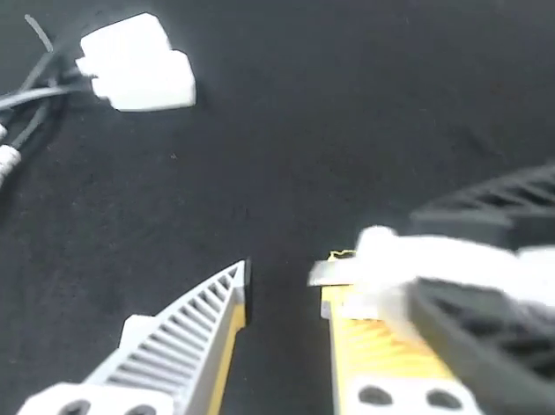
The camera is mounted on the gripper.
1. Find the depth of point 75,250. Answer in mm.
207 mm
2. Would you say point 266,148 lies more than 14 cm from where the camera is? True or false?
true
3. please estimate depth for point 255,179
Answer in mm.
245 mm
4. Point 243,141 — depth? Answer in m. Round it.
0.26 m
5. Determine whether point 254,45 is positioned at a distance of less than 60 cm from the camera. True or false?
true
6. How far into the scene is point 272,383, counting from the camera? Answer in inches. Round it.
7 in
